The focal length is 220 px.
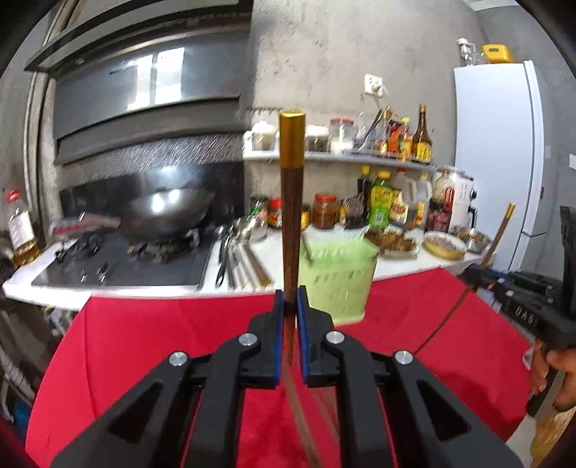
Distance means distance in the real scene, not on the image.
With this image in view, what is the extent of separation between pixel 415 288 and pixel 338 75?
0.811 meters

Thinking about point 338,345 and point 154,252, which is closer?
point 338,345

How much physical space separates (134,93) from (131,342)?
794mm

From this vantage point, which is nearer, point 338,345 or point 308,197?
point 338,345

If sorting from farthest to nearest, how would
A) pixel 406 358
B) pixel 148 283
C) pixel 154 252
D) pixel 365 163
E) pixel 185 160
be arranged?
pixel 365 163
pixel 185 160
pixel 154 252
pixel 148 283
pixel 406 358

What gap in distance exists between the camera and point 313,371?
0.065m

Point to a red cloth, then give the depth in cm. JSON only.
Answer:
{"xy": [144, 342], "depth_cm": 30.8}

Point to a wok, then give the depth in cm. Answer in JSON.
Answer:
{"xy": [166, 205], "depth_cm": 69.5}

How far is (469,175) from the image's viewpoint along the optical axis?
0.812 meters

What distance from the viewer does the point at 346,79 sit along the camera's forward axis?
69.0 cm

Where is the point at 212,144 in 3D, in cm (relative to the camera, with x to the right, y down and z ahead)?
(-27.1, -35.6, 71.7)

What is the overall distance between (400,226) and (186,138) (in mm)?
937

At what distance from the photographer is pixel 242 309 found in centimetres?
41.9

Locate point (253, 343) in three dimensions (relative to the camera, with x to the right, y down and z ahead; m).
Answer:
(-0.012, 0.037, 0.074)

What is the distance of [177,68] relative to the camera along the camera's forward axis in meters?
0.517

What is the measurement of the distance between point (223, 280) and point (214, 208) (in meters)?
0.389

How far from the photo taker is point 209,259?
610 mm

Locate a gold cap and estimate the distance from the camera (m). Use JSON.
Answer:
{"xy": [292, 140], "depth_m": 0.055}

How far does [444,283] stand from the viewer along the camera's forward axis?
48.9 cm

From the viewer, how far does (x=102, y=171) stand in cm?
64.2

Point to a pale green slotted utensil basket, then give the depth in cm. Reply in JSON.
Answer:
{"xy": [338, 277], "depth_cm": 34.6}

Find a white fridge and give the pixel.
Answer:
(500,144)
